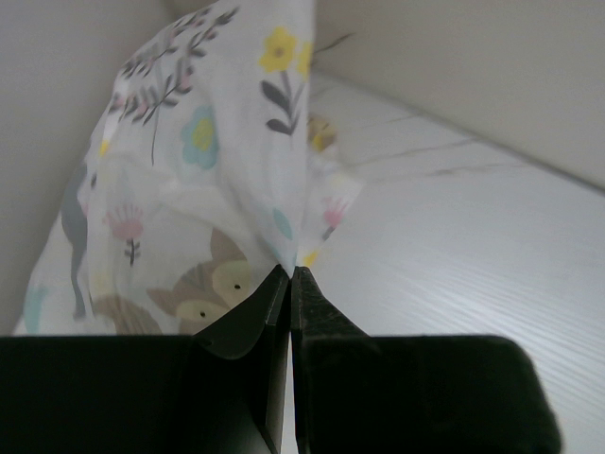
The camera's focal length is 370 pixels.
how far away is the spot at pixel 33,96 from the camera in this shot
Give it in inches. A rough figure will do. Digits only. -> 8
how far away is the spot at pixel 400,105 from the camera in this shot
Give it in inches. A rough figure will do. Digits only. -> 10
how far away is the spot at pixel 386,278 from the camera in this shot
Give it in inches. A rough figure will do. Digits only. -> 9
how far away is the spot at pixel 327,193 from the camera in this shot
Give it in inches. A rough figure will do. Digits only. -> 9
